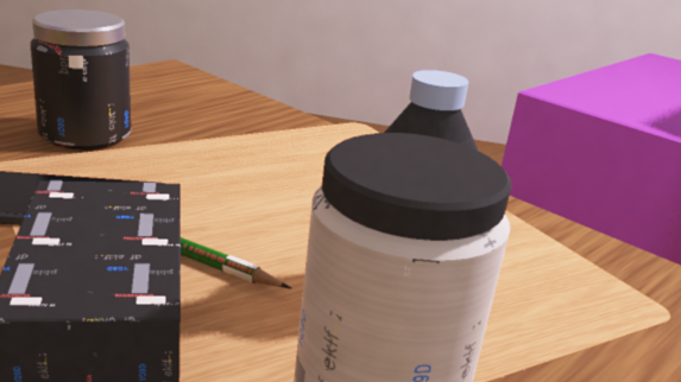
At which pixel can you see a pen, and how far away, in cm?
(228,263), 44.7 cm

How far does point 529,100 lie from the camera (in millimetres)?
1702

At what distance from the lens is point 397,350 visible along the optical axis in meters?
0.276

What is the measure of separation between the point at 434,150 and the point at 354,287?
0.227 feet

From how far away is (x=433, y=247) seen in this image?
262 millimetres

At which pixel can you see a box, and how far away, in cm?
(88, 317), 28.6 cm

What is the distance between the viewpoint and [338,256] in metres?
0.272

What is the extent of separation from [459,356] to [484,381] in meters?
0.108

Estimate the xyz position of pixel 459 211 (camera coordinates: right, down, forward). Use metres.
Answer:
(0.041, 0.007, 0.257)

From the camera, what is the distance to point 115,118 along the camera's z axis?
1.983 ft

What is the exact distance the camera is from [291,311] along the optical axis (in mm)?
423

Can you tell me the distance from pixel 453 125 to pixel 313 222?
14.2 centimetres

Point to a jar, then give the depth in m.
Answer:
[81, 78], 0.573 m

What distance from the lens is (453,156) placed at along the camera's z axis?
0.299m

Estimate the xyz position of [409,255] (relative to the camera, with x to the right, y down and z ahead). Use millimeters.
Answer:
(24, 23, 260)

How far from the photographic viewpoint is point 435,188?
267 mm
